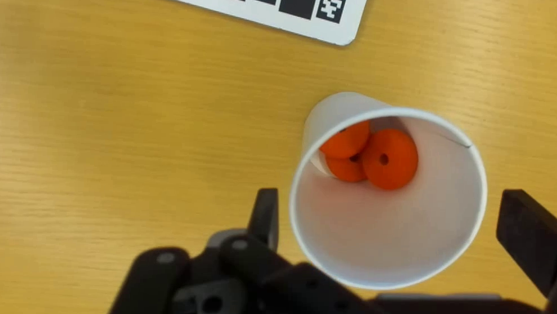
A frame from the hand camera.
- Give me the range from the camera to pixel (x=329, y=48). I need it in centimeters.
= 26.0
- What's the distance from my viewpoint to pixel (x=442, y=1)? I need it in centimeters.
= 25.1
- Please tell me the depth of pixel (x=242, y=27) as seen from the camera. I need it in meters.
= 0.255
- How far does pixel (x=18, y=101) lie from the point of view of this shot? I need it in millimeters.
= 269
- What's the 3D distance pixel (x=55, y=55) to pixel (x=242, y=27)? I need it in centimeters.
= 11.3
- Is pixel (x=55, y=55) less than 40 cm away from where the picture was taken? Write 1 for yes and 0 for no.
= 1
